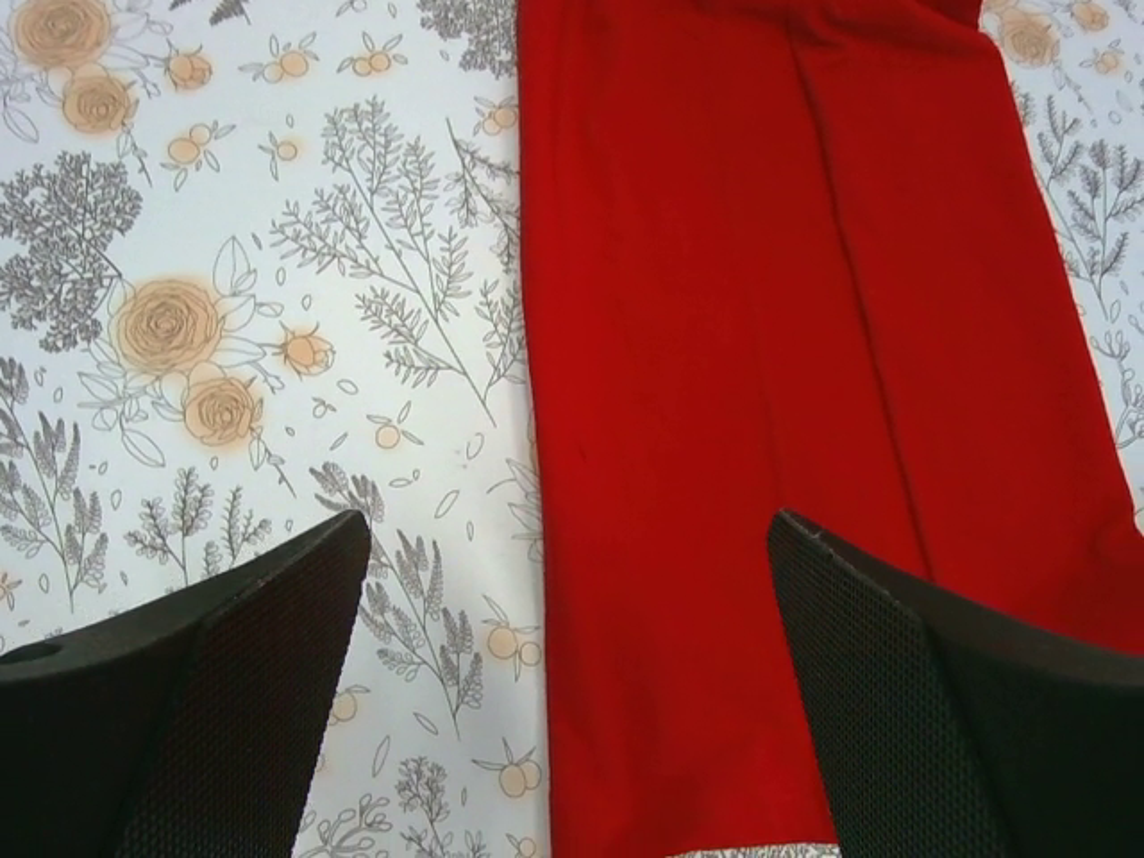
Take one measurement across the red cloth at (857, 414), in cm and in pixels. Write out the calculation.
True size ≈ 23.3 cm
Edges: (539, 431), (1099, 402)
Apparent size = √((1099 - 539)² + (431 - 402)²) = 561 px
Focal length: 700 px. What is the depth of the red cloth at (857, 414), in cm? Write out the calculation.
Depth = focal length × true size / apparent size = 700 × 23.3 / 561 = 29.1 cm
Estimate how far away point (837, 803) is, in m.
0.111
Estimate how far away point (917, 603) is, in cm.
9.4
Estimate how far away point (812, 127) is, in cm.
30.9
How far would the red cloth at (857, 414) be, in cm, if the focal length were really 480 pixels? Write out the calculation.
Depth = focal length × true size / apparent size = 480 × 23.3 / 561 = 19.9 cm
